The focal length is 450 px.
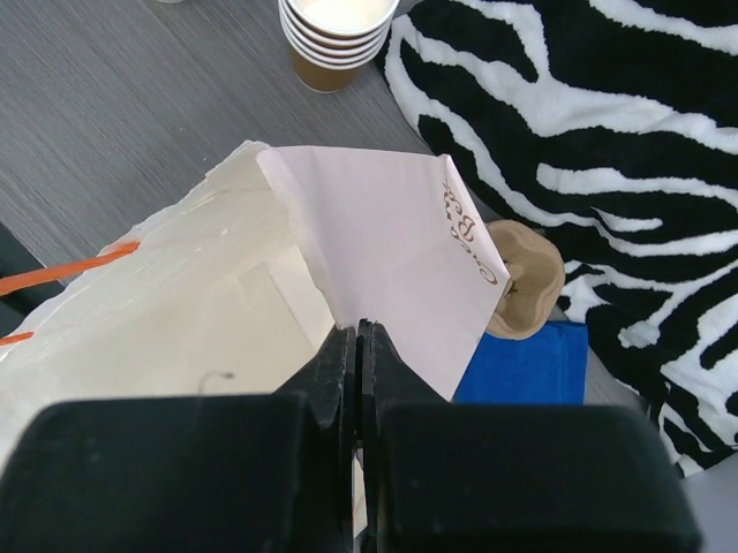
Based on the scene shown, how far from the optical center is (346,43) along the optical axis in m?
0.326

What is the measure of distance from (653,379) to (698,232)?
219mm

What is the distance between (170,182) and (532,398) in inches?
17.15

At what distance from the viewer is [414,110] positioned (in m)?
0.455

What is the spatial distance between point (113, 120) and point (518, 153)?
1.236ft

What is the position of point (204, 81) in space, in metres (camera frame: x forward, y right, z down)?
(0.427, -0.158, -0.186)

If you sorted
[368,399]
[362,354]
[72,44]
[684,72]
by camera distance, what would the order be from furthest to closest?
[72,44] → [684,72] → [362,354] → [368,399]

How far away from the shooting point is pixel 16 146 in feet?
1.301

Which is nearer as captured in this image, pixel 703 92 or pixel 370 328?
pixel 370 328

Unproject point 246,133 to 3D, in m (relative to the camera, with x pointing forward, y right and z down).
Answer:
(0.437, -0.121, -0.139)

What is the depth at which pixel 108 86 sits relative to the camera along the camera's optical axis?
410mm

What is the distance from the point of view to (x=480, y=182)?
0.466 metres

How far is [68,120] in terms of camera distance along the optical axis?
0.404 metres

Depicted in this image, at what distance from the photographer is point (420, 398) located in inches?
3.21

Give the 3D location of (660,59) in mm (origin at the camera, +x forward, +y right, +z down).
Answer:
(329, 213, -160)

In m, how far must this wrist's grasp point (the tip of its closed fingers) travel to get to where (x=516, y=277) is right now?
0.358

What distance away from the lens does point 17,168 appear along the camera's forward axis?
1.303ft

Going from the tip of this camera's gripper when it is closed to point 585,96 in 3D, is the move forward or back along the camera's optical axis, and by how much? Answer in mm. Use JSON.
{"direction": "forward", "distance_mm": 209}

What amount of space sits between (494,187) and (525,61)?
0.408 ft

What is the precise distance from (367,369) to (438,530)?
0.070 metres

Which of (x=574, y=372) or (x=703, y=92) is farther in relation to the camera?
(x=574, y=372)

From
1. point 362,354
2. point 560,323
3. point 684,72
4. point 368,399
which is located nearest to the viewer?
point 368,399

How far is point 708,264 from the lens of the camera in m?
0.376

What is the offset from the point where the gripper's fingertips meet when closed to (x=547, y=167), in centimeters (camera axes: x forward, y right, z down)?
(26.0, 16.3, -11.7)

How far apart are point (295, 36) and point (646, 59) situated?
26.2cm

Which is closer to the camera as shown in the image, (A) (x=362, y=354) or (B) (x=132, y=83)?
(A) (x=362, y=354)

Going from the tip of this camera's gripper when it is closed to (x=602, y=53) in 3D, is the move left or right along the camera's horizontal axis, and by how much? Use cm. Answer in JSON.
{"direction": "right", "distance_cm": 18.0}
